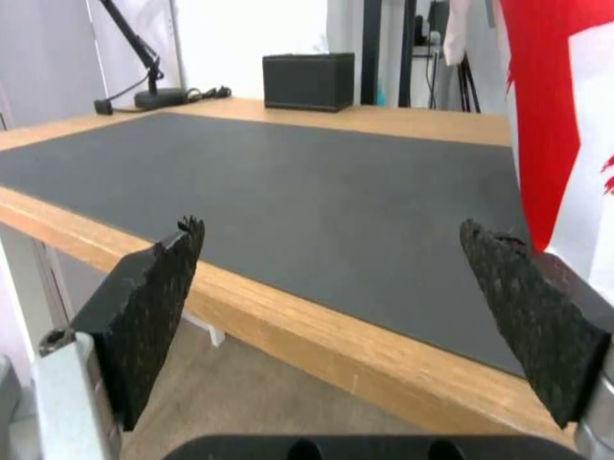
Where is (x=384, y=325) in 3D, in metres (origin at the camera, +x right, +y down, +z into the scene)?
(0.056, 0.052, 0.230)

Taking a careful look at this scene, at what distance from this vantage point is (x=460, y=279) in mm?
264

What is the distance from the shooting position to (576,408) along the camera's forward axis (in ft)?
0.268

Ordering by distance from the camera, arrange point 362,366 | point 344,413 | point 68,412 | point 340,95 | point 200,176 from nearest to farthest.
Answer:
point 68,412
point 362,366
point 200,176
point 340,95
point 344,413

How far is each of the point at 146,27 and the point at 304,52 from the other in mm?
594

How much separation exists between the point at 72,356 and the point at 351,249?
10.02 inches

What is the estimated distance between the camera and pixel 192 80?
3.547ft

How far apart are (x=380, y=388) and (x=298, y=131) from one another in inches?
20.19

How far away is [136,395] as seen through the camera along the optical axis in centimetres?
8.5

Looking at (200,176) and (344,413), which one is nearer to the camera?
(200,176)

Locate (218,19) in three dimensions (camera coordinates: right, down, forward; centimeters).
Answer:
(-27.3, -48.6, 95.9)

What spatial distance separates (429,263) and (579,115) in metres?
0.133

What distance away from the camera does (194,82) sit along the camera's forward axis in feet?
3.548

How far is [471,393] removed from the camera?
7.47 inches

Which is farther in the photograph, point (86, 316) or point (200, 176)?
point (200, 176)

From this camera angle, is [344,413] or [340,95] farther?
[344,413]

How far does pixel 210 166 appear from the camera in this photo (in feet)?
1.659

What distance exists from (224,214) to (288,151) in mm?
212

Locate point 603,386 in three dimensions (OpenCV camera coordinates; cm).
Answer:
(7.3, 2.9, 7.8)

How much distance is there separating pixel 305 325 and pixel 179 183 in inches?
12.07

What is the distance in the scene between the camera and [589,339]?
0.251ft

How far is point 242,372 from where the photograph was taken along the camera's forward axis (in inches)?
52.58

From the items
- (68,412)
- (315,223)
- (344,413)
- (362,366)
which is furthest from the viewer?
(344,413)
